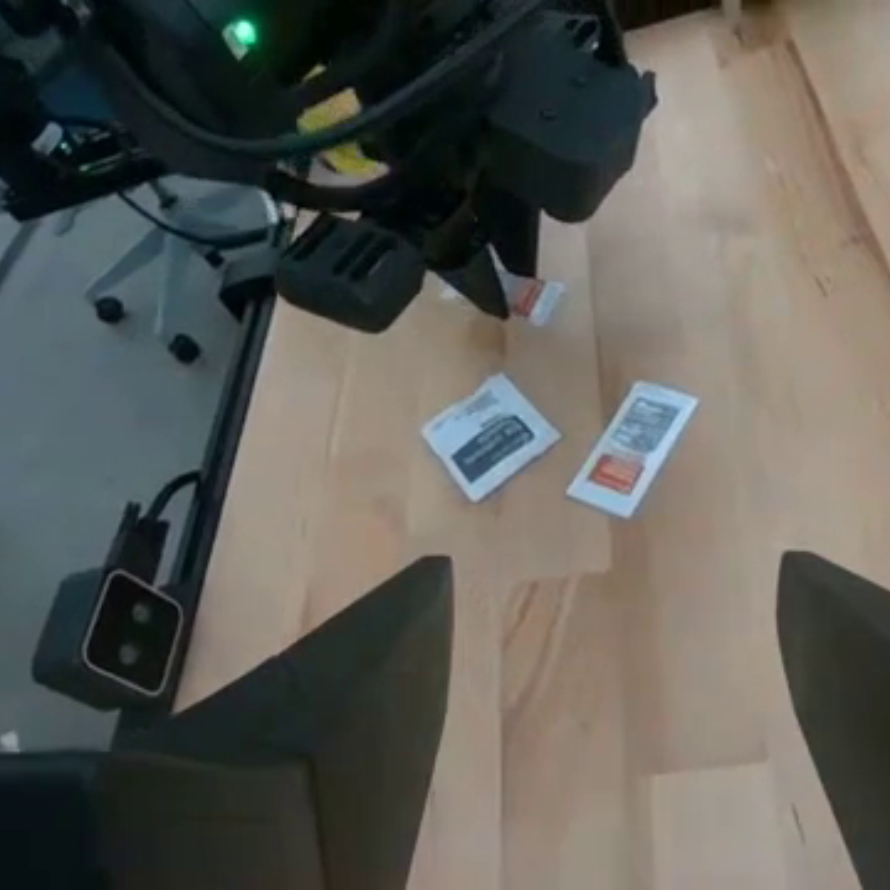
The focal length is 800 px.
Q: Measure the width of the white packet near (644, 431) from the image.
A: 0.030 m
